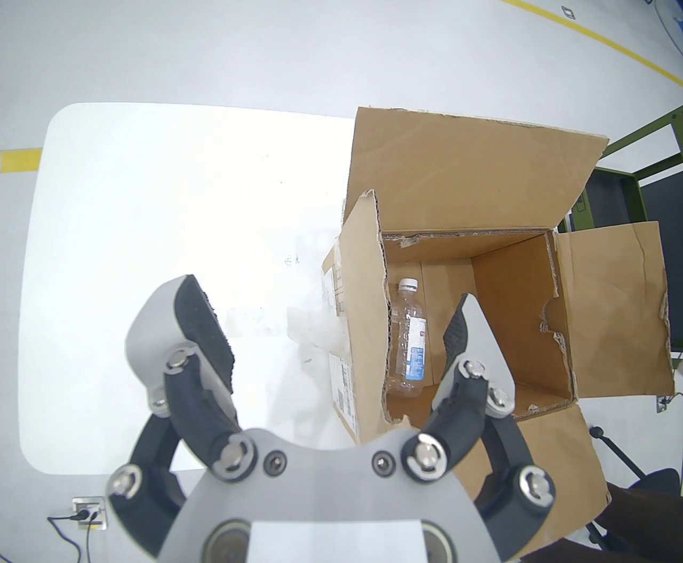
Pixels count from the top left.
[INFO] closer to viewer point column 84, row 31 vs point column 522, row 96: Point column 84, row 31
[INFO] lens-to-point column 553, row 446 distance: 28.1 cm
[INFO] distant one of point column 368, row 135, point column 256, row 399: Point column 256, row 399
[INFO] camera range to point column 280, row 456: 6.1 cm
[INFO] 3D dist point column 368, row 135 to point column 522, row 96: 193.8 cm
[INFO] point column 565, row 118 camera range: 150.6 cm
